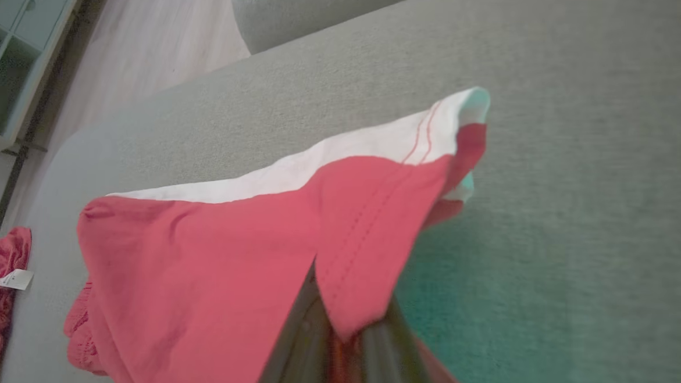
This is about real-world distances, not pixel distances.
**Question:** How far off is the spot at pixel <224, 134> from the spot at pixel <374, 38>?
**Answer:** 14.6 cm

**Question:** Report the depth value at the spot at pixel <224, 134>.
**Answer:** 25.5 cm

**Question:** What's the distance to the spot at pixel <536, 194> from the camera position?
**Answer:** 13.3 cm

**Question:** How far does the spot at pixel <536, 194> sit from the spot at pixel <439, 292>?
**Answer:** 6.5 cm

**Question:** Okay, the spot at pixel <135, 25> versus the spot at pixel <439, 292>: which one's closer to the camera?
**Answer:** the spot at pixel <439, 292>

